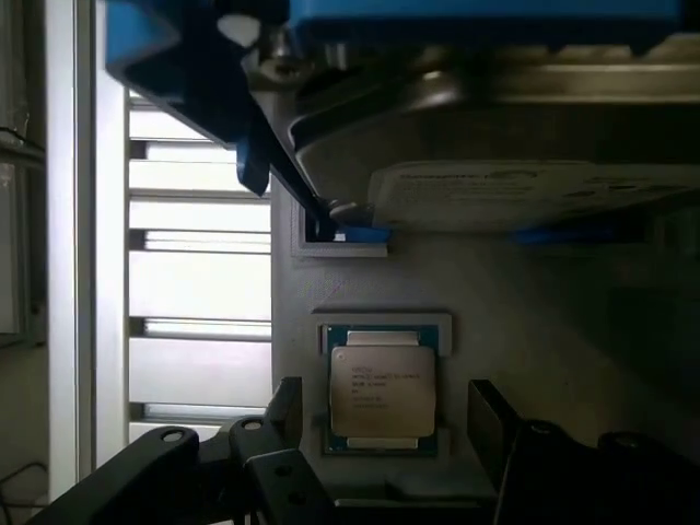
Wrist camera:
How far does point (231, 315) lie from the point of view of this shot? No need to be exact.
19 cm
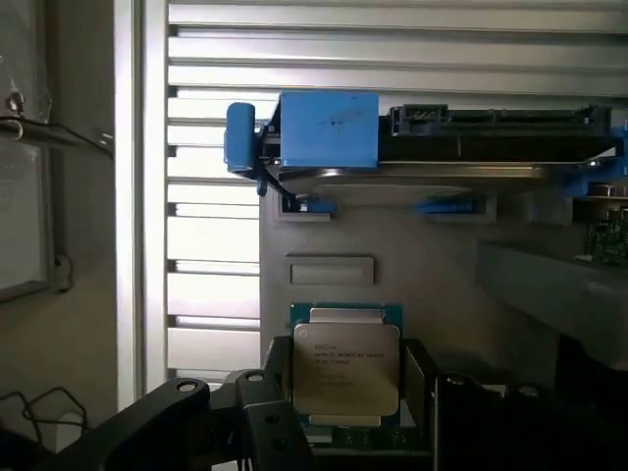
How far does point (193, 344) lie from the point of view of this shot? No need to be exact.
27 cm
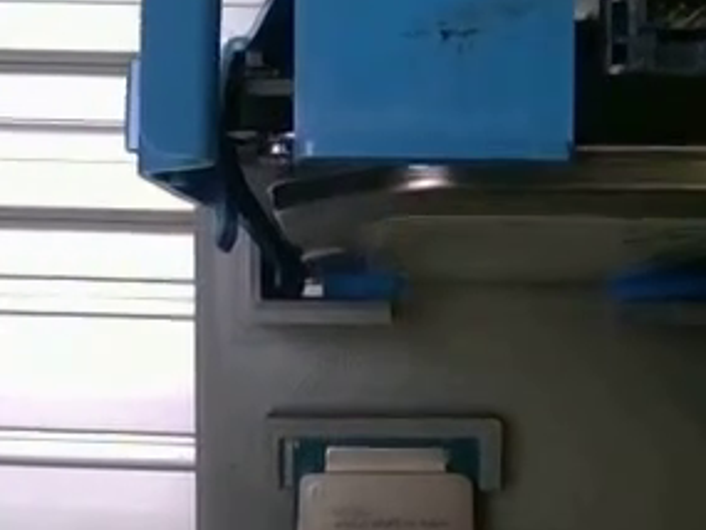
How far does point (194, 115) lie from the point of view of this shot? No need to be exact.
9 cm
